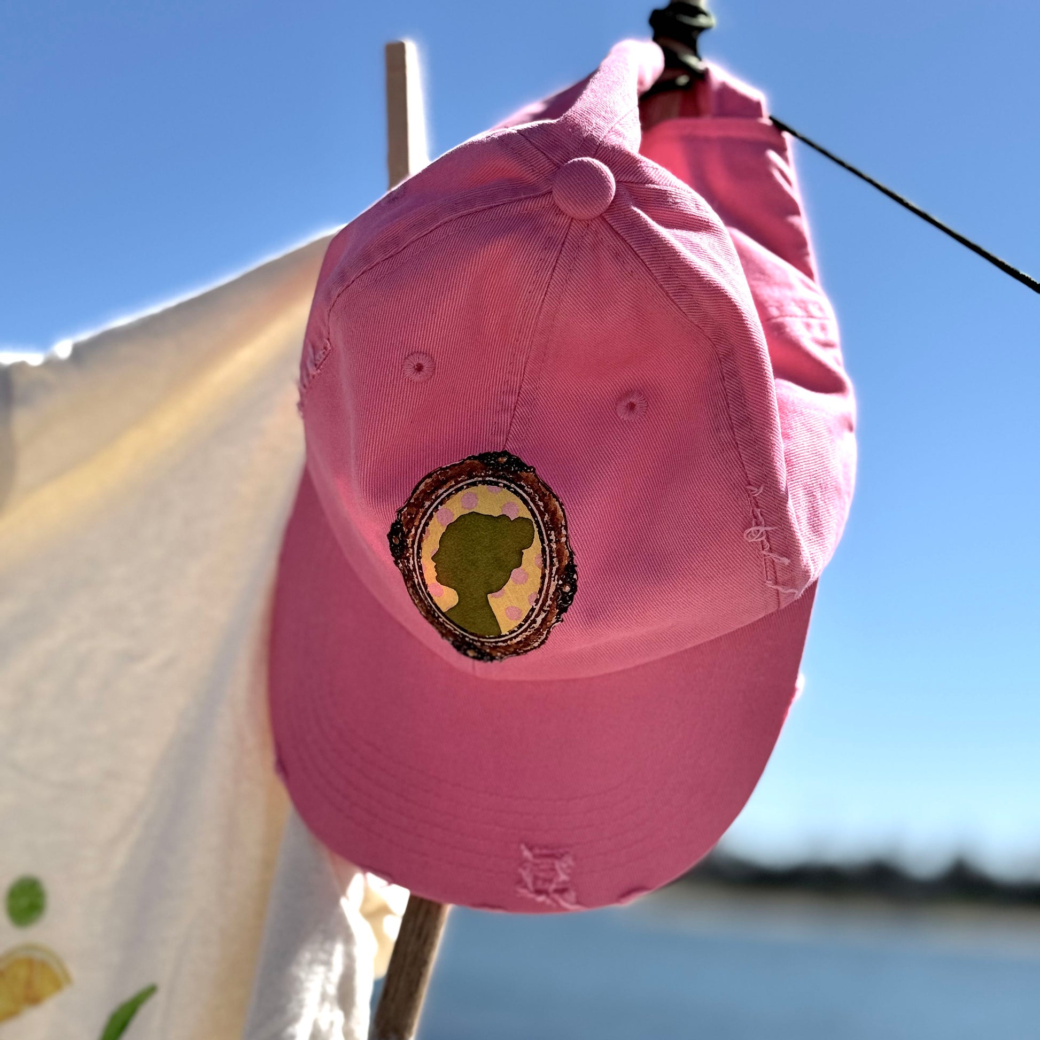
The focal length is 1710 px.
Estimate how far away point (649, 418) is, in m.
0.517
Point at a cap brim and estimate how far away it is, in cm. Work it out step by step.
Position in the image: (512, 746)
Edge pixels: (270, 704), (753, 783)
Size in pixels = √((753 − 270)² + (783 − 704)²) = 489 px
True size ≈ 16.9 cm
Depth = focal length × true size / size in pixels = 1710 × 16.9 / 489 = 59.1 cm
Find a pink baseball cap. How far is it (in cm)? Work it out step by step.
Position in the image: (558, 503)
Edge pixels: (470, 903), (657, 48)
Size in pixels = √((657 − 470)² + (903 − 48)²) = 875 px
True size ≈ 27.1 cm
Depth = focal length × true size / size in pixels = 1710 × 27.1 / 875 = 53.0 cm
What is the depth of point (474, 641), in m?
0.542
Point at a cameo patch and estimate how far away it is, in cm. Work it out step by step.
Position in the image: (486, 556)
Edge pixels: (459, 462), (517, 653)
Size in pixels = √((517 − 459)² + (653 − 462)²) = 200 px
True size ≈ 6.0 cm
Depth = focal length × true size / size in pixels = 1710 × 6.0 / 200 = 51.3 cm
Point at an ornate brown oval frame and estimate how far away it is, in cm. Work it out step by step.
Position in the image: (549, 535)
Edge pixels: (447, 466), (535, 647)
Size in pixels = √((535 − 447)² + (647 − 466)²) = 201 px
True size ≈ 6.1 cm
Depth = focal length × true size / size in pixels = 1710 × 6.1 / 201 = 51.9 cm
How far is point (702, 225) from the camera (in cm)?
51.0
